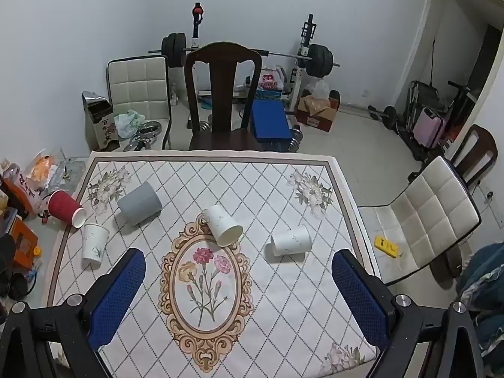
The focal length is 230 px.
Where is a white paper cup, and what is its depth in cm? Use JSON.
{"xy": [226, 231], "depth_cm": 51.7}
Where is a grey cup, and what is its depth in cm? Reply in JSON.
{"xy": [138, 205], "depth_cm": 53.7}
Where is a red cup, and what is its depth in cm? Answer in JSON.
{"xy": [63, 207], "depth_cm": 50.4}
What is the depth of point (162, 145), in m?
1.25
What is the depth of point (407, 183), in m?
1.84
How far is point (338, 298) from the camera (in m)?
0.48
